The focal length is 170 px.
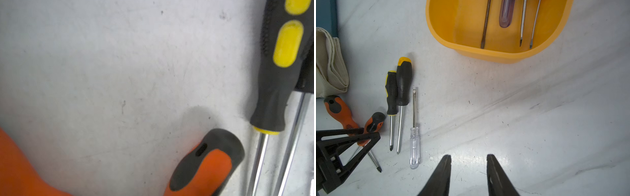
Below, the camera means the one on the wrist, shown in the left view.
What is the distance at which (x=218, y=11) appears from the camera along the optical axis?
8.9cm

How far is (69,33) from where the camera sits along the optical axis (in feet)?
0.271

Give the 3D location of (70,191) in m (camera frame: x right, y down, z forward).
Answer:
(-0.045, 0.046, 0.091)

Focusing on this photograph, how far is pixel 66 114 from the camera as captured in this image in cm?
8.6

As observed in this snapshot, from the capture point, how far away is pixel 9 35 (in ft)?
0.263

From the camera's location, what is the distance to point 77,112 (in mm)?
87

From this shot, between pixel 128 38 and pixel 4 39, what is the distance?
5.1 cm

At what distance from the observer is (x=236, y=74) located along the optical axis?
3.68 inches

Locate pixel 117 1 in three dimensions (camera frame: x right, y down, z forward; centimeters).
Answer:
(-1.7, -4.0, 8.3)

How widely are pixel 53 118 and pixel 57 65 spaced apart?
2.3cm

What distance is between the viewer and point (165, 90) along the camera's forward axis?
0.090 meters

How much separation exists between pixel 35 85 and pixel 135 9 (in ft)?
0.183

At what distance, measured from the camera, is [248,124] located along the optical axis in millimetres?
99

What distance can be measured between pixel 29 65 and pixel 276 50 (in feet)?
0.374

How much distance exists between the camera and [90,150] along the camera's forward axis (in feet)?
0.295

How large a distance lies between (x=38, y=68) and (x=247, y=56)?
10.4cm

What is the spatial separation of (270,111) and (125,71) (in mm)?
78

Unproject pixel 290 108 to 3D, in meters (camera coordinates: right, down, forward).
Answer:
(0.085, 0.007, 0.101)
